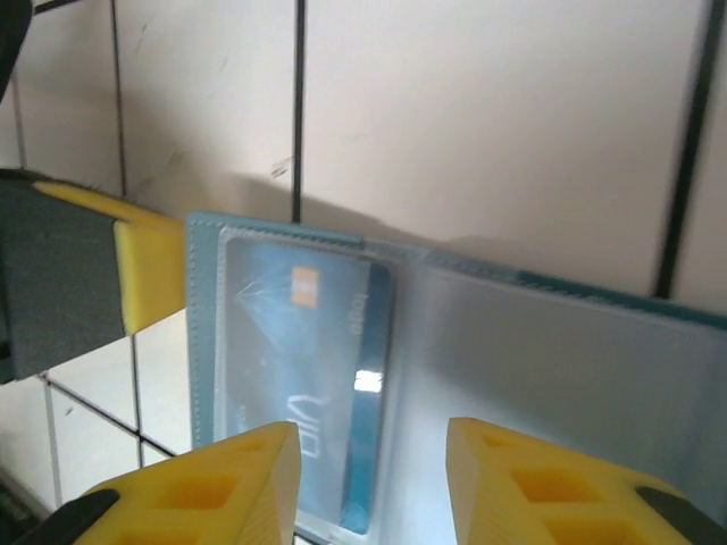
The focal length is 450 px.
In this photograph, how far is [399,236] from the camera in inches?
4.88

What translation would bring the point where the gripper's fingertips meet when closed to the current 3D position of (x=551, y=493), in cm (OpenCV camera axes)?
(2.8, 0.0, -2.1)

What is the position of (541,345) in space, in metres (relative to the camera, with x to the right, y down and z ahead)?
(0.043, 0.016, 0.107)

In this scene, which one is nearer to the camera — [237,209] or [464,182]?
[464,182]

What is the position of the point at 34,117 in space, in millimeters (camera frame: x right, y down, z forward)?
(-170, -83, 230)

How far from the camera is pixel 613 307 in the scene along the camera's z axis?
9.7 centimetres

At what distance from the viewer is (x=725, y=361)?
88 mm

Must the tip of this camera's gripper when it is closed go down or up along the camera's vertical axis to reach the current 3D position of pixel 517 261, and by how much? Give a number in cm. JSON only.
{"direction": "up", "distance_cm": 3.8}

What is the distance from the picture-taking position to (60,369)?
25.9 cm

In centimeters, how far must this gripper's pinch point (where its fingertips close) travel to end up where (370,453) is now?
4.5

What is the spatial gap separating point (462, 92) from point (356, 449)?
0.10 meters

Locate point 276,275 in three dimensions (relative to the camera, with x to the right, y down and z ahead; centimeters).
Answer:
(-2.5, -0.1, 13.1)

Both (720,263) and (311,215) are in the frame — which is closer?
(720,263)

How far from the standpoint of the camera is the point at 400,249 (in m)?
0.12

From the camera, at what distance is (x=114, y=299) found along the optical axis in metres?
0.14

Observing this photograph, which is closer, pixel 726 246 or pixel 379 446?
pixel 726 246

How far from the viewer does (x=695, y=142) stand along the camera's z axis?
86 millimetres

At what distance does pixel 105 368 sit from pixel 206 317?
0.12 m

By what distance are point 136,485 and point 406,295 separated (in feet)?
0.26

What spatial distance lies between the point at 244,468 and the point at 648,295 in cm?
8.6

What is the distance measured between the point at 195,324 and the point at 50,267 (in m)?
0.04

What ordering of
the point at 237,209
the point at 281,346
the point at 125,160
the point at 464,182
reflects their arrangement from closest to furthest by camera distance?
the point at 464,182, the point at 281,346, the point at 237,209, the point at 125,160

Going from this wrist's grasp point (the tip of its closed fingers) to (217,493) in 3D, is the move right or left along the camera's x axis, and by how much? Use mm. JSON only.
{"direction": "left", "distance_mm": 25}

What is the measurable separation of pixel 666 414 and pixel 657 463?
0.037 ft

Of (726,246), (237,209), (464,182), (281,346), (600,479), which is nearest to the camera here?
(600,479)

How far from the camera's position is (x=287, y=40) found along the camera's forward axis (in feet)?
0.44

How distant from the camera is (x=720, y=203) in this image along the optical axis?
0.09 meters
